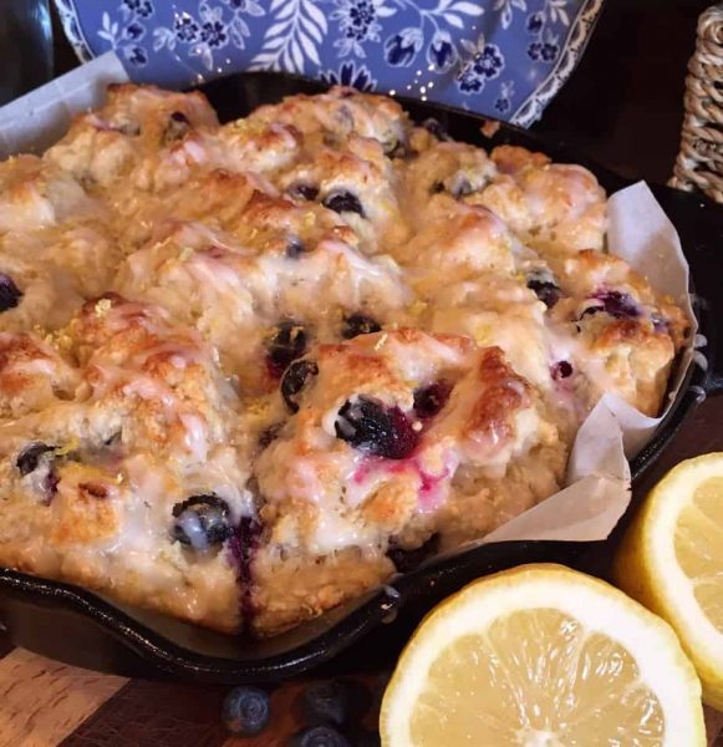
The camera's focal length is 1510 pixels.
Q: Sanity check: how long is the lemon slice at pixel 541,670 really (centimetres)?
A: 6.0
Q: For this image, determine the depth of the lemon slice at pixel 541,670. Answer in centimetres.
A: 30.6
